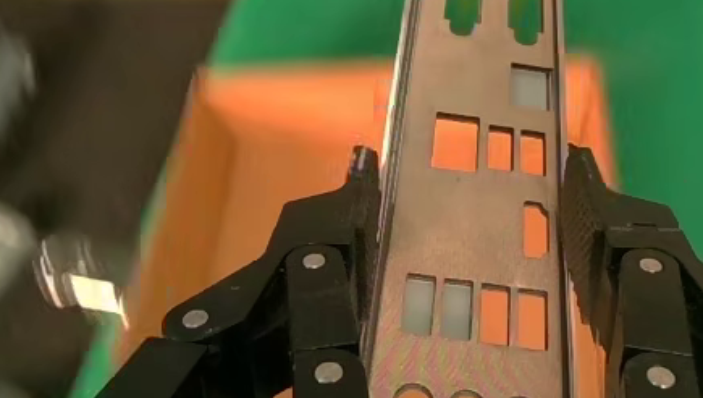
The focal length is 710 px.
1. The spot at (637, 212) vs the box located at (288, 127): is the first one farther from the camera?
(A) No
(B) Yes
(A) No
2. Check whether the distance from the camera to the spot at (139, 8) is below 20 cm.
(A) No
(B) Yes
(A) No
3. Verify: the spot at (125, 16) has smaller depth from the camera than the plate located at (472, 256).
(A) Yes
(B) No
(B) No
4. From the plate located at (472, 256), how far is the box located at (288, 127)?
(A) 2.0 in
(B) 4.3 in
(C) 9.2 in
(C) 9.2 in
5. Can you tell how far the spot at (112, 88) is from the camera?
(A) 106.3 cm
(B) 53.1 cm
(B) 53.1 cm
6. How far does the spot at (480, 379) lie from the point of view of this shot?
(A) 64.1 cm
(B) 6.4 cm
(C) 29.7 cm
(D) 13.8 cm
(D) 13.8 cm
